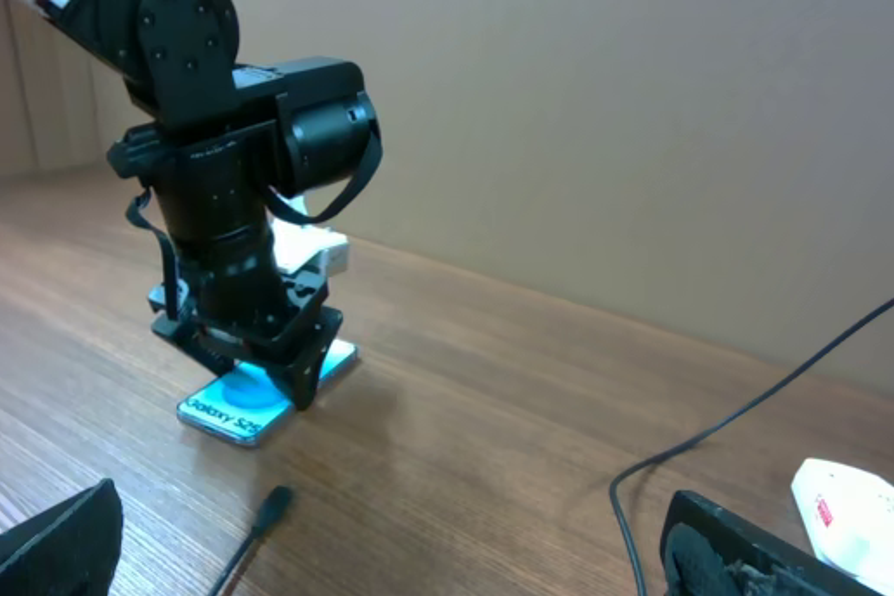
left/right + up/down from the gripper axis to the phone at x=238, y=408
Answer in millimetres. The gripper should go 108 millimetres to the left and 150 millimetres down.
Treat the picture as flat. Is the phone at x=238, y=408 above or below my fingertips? In the picture, the phone at x=238, y=408 is above the fingertips.
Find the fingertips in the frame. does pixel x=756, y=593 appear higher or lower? Pixel x=756, y=593 is lower in the frame.
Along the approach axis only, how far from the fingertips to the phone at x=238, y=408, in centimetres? It's 25.0 centimetres.
